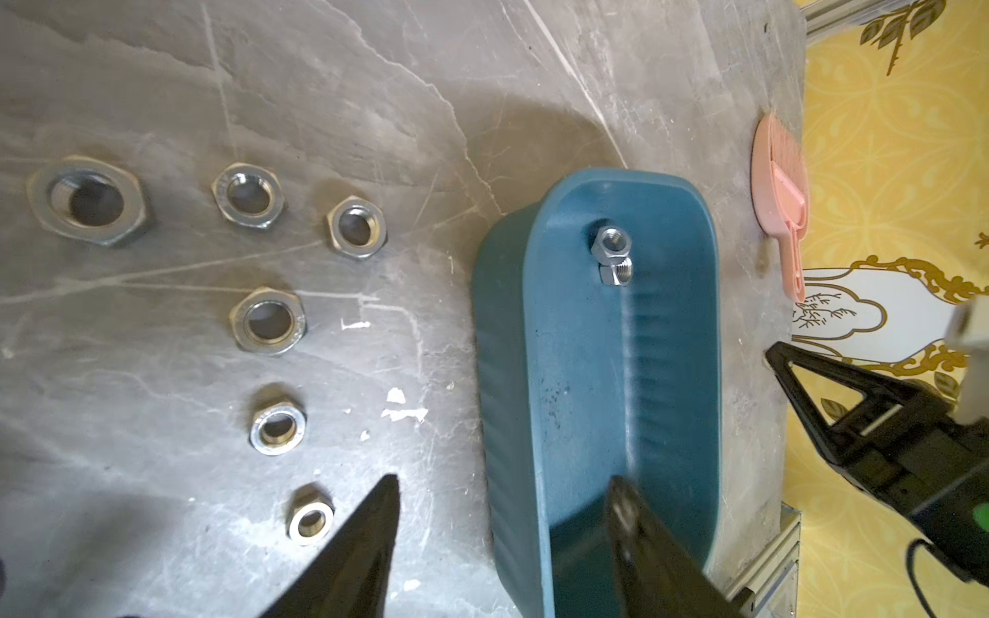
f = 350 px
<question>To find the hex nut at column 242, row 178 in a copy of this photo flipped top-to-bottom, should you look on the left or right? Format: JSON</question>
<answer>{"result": "left"}</answer>
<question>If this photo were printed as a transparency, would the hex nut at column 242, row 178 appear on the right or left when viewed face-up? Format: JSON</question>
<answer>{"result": "left"}</answer>
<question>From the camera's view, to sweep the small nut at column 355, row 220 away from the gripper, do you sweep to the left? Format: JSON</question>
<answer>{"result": "yes"}</answer>
